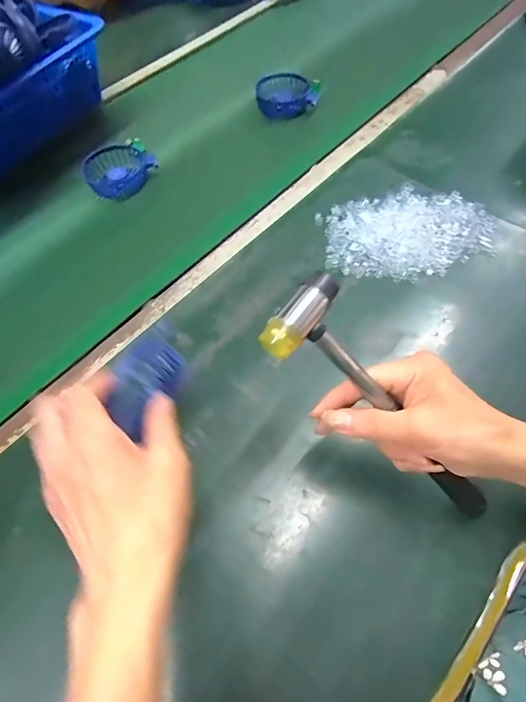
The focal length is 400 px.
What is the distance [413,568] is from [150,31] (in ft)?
3.734

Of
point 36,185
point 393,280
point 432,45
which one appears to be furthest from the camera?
point 432,45

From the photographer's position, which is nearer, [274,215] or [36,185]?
[274,215]

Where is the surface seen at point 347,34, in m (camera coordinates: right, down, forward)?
(0.308, -1.151, 1.459)

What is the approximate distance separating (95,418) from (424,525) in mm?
281

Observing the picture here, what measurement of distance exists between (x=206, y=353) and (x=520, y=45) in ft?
2.840

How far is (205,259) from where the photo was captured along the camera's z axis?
1.649ft

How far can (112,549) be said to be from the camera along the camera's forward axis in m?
0.211

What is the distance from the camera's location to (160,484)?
0.229 metres

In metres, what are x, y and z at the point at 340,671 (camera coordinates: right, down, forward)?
(0.059, 0.245, 0.307)

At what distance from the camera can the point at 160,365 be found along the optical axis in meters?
0.422

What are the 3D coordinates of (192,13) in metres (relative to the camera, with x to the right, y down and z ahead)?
(-0.159, -0.757, 0.900)

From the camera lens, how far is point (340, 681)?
30.4cm

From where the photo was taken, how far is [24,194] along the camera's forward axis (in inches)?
28.19

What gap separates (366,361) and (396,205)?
229 millimetres

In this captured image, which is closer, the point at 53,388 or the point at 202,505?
the point at 202,505

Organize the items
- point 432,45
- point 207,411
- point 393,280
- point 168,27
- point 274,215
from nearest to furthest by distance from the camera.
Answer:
point 207,411
point 393,280
point 274,215
point 168,27
point 432,45

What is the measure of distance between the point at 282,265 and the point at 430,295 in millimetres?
176

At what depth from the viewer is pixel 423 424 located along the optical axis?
0.258m

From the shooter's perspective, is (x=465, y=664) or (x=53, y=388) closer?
(x=465, y=664)

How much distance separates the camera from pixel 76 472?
0.219 meters

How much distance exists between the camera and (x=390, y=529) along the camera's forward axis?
0.343 meters

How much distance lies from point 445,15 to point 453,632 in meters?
1.488
